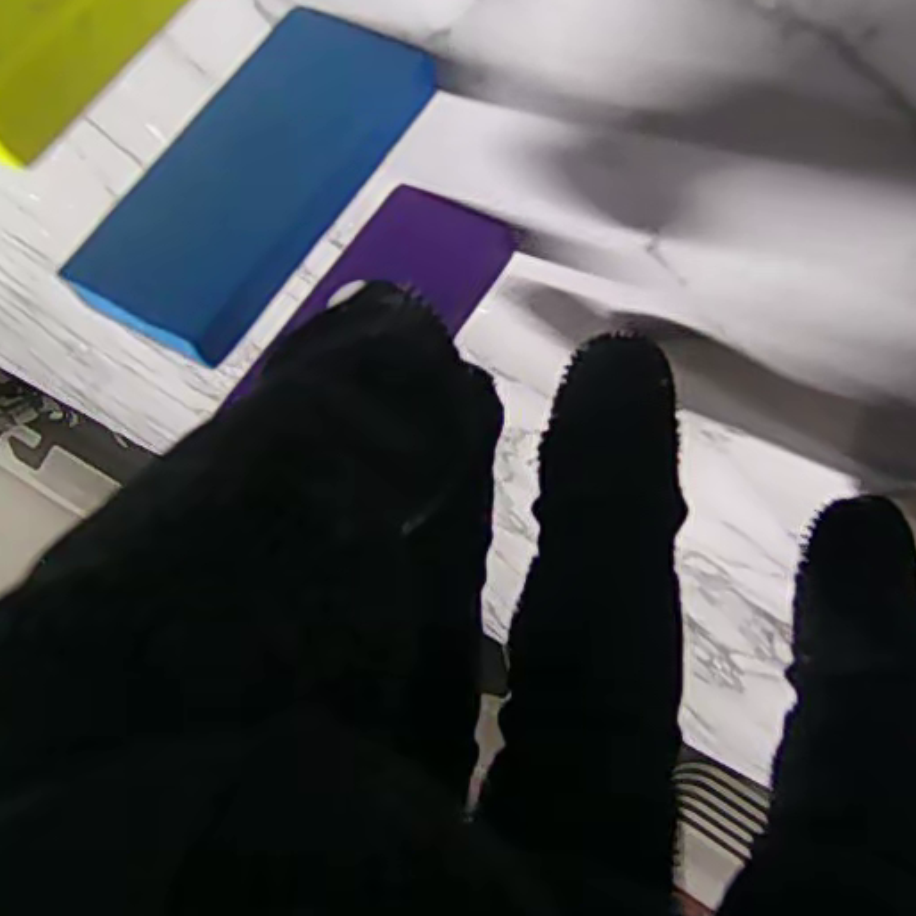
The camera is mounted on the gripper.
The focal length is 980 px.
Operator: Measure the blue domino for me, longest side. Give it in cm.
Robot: 4.3 centimeters
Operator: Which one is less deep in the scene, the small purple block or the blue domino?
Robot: the blue domino
